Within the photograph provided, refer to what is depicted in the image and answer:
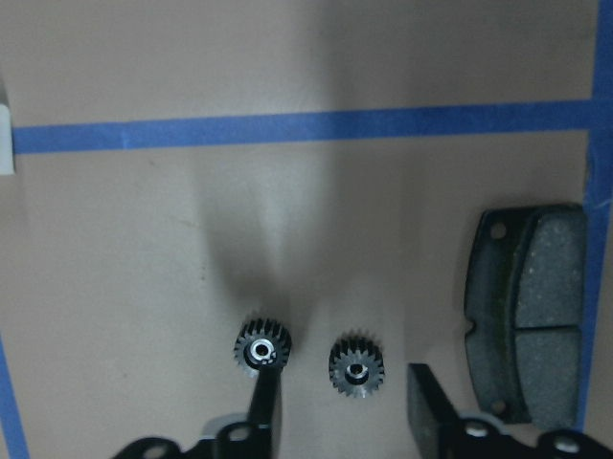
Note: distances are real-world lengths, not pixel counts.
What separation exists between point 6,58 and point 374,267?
156 mm

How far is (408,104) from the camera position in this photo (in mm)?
158

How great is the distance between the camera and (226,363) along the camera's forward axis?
0.186 metres

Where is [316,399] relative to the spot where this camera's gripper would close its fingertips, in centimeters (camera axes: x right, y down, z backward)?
(-0.9, 1.4, -2.7)

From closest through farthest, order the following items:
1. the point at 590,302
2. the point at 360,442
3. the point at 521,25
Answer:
the point at 521,25
the point at 590,302
the point at 360,442

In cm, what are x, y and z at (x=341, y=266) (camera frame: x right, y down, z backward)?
(1.3, 1.4, -17.3)

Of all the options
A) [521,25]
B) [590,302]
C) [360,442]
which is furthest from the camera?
[360,442]

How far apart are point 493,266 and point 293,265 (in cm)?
7.5

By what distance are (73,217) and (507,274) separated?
16.6 centimetres

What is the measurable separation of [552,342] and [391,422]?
0.237ft

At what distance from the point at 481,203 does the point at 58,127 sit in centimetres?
15.9

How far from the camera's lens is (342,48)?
15.4cm

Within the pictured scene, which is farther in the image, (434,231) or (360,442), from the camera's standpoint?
(360,442)

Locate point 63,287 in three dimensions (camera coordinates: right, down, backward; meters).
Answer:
(-0.100, 0.023, -0.181)

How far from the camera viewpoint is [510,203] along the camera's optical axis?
164 millimetres

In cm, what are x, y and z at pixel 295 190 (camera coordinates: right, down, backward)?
(-0.5, -1.5, -16.7)

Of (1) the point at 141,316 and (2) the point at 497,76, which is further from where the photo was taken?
(1) the point at 141,316

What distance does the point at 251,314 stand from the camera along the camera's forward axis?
0.590 ft

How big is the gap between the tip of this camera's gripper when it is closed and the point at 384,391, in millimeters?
33

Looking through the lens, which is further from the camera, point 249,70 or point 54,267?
point 54,267

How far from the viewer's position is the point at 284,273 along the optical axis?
0.574ft

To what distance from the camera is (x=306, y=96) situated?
159 millimetres

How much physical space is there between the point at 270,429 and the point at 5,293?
13.4 cm

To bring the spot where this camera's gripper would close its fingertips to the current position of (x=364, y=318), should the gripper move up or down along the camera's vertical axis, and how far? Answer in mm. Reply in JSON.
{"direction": "up", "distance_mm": 22}

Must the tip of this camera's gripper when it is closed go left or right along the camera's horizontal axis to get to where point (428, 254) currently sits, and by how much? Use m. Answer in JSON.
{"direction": "right", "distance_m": 0.033}

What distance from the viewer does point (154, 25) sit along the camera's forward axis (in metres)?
0.155

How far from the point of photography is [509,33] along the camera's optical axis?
0.493 ft
